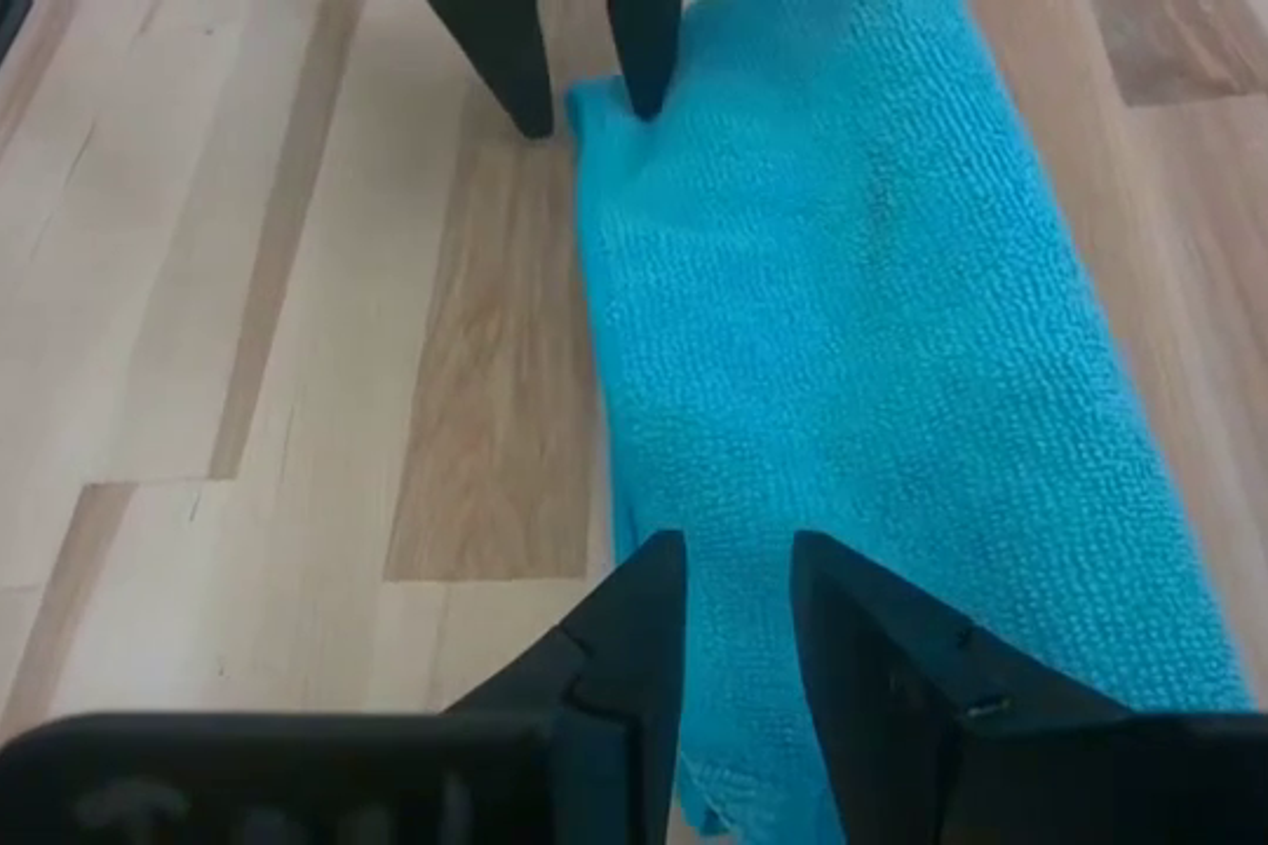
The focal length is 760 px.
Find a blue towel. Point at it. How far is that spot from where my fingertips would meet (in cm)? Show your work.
Where the fingertips would meet: at (737, 556), depth: about 10.9 cm
Blue towel: at (867, 390), depth: about 15.4 cm
Ahead = object depth - fingertip depth = 15.4 - 10.9 = 4.5 cm
Right of the fingertips: about 3.1 cm
Down from the fingertips: about -2.6 cm
Distance = sqrt(ahead^2 + right^2 + down^2) = sqrt(4.5^2 + 3.1^2 + (-2.6)^2) = 6.1 cm
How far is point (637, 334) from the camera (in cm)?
16.9
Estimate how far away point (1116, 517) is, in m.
0.131
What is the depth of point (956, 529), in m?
0.139
